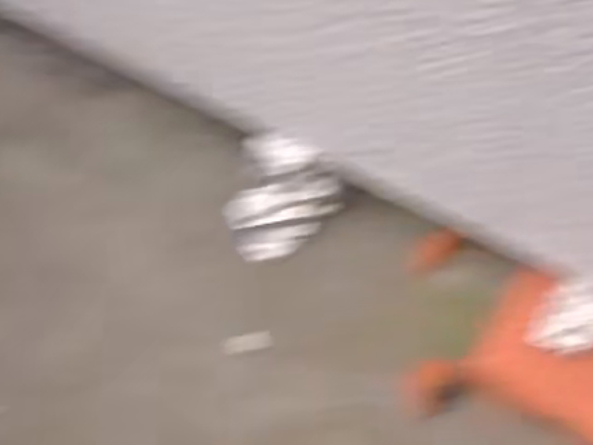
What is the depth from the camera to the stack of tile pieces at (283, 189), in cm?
61.2
